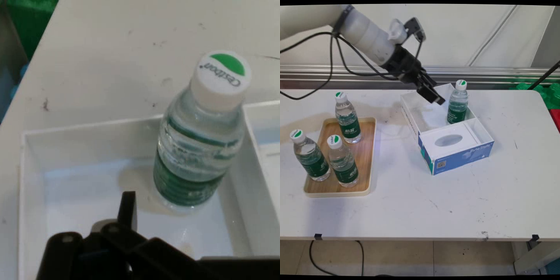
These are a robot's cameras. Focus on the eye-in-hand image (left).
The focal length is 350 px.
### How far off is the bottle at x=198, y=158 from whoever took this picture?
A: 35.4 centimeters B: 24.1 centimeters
B: 24.1 centimeters

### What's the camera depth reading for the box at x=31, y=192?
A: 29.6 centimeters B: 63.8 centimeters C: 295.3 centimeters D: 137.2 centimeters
A: 29.6 centimeters

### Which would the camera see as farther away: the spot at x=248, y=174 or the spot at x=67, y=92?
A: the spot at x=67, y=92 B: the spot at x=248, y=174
A: the spot at x=67, y=92

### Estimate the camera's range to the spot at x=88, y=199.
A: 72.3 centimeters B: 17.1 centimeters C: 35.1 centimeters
C: 35.1 centimeters

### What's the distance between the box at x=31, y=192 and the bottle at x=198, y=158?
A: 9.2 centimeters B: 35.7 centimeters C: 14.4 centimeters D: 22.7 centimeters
C: 14.4 centimeters

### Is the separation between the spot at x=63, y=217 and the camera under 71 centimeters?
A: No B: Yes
B: Yes

